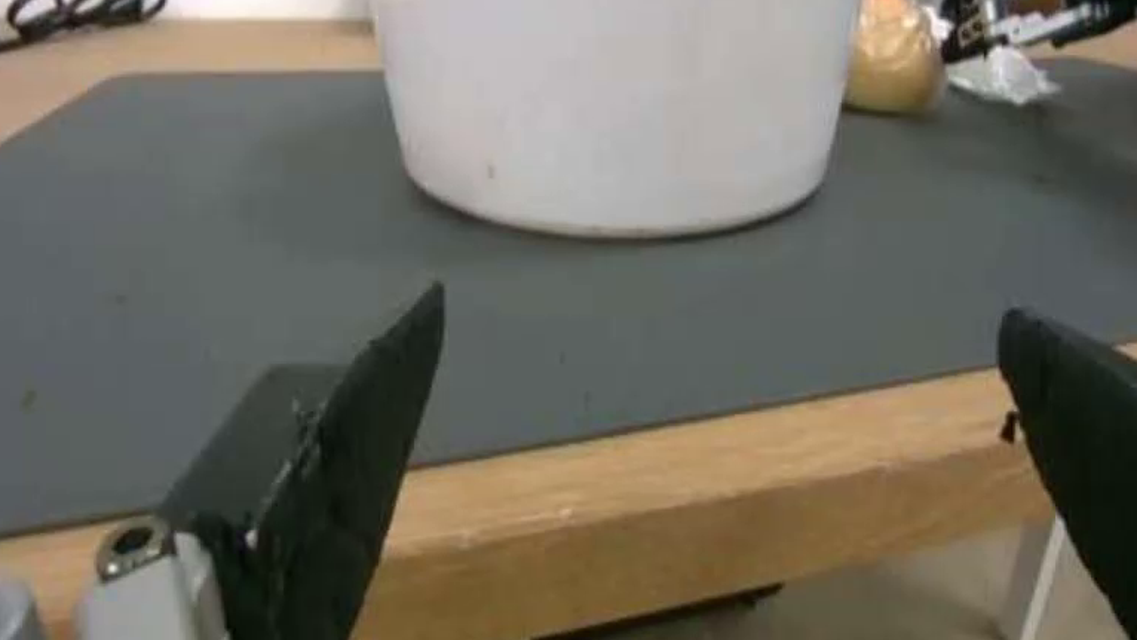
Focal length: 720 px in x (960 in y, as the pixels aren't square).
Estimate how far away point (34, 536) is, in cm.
14.9
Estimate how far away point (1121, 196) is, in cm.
35.0
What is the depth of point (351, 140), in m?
0.371
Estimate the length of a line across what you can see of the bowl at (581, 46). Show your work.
Real size ≈ 18.0 cm
Edge pixels: (379, 46), (849, 46)
Apparent size = 849 - 379 = 470 px
